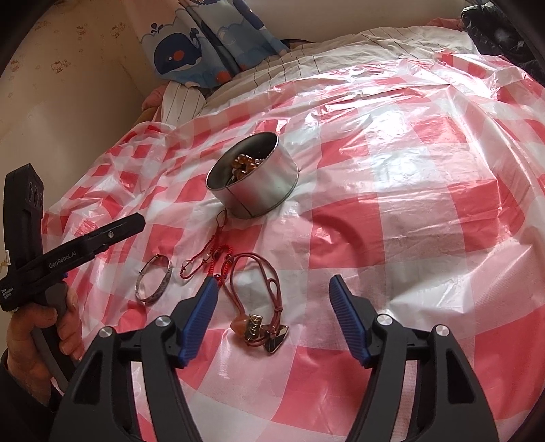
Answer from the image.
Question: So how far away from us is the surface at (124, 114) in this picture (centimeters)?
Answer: 81.6 centimeters.

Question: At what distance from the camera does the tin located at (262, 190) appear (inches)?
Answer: 8.1 inches.

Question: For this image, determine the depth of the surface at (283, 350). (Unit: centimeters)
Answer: 12.0 centimeters.

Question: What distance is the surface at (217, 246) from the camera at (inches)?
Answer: 8.5 inches.

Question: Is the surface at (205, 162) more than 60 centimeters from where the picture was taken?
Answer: No.

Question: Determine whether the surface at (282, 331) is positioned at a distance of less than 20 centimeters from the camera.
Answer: Yes.

